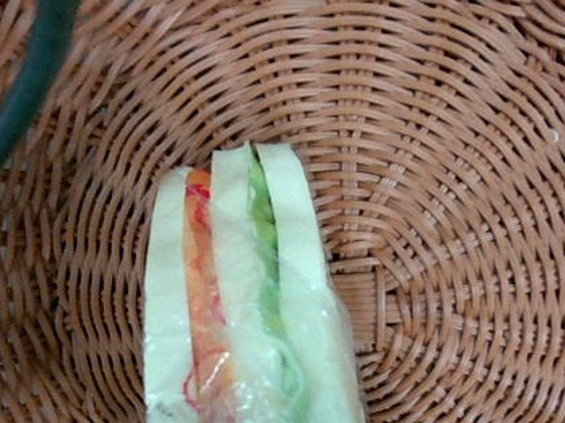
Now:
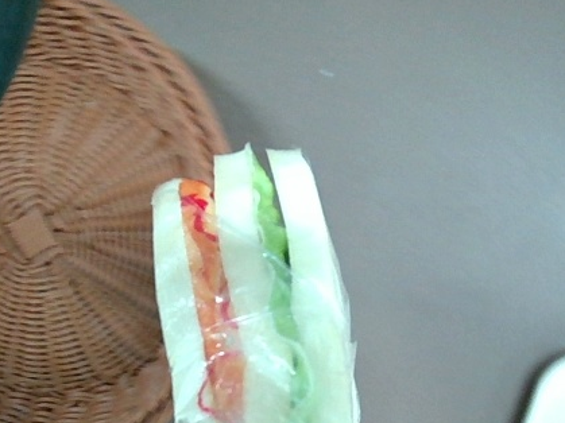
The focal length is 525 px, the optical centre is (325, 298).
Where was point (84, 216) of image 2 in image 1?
[444, 316]
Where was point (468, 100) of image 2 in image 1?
out of view
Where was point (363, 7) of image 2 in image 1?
out of view
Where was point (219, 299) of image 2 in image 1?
moved
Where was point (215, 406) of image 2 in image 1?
moved
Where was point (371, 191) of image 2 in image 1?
out of view
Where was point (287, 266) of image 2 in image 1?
moved
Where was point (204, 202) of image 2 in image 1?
moved
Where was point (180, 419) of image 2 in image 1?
moved
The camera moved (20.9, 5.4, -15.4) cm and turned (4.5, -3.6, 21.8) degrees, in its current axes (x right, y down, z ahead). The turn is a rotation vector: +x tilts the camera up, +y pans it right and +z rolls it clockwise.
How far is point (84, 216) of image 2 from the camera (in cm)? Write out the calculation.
Match in image 1: (444, 316)
Lens distortion: small
With the camera's turn undone = (444, 316) rotated by (-4.5, 3.6, -21.8) degrees = (485, 304)
Disparity in x = 485 - 84 = 401 px
Pixels from centre = 485 - 325 = 160 px
Depth = (focal length * move right - pixels from centre * move ahead) / disparity = (525 * 20.9 - 160 * (-15.4)) / 401 = (10972.5 - (-2464)) / 401 = 13436.5 / 401 = 33.5 cm
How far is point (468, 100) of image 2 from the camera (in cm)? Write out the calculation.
Match in image 1: out of view, so can't triangulate
Depth by eye ≈ 32.2 cm
